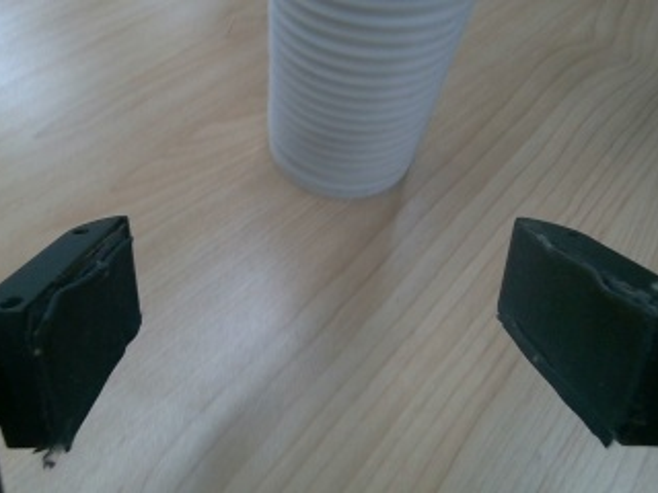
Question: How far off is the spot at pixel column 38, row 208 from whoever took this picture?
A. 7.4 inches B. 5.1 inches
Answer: A

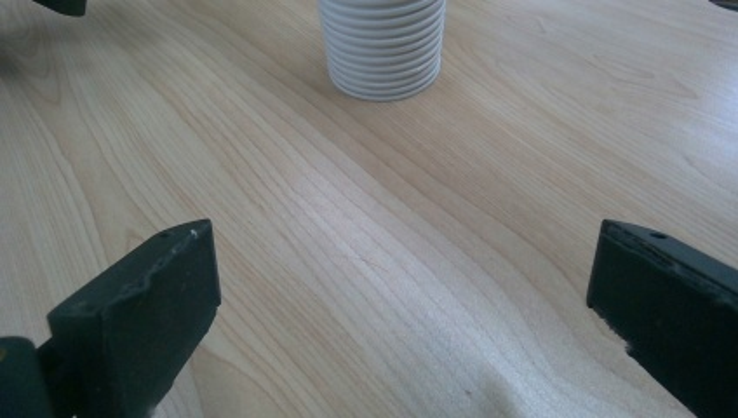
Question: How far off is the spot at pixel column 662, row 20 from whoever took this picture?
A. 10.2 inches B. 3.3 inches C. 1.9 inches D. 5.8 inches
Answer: A

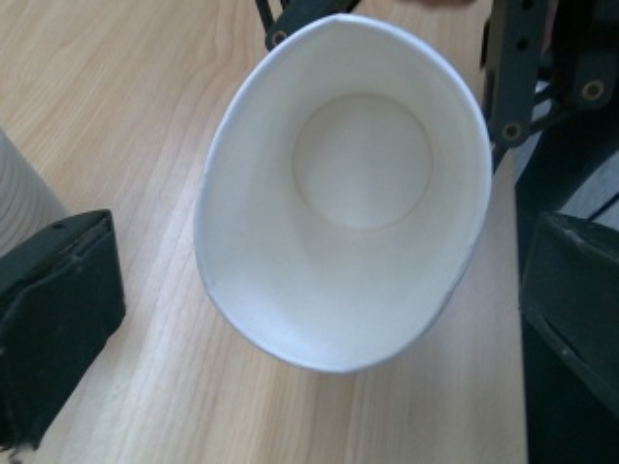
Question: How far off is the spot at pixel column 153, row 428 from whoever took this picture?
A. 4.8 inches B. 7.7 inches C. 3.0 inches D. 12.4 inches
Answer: B

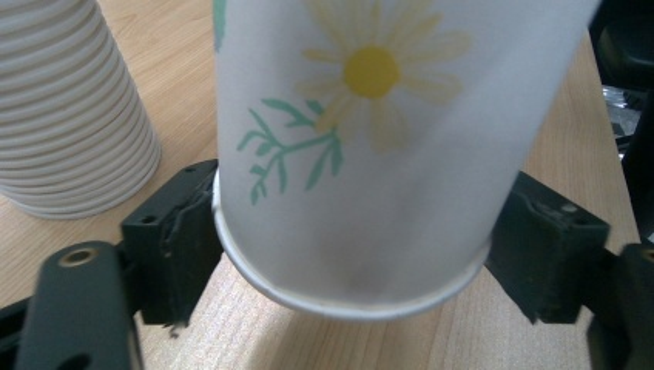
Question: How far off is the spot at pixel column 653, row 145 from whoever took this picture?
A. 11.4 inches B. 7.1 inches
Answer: A

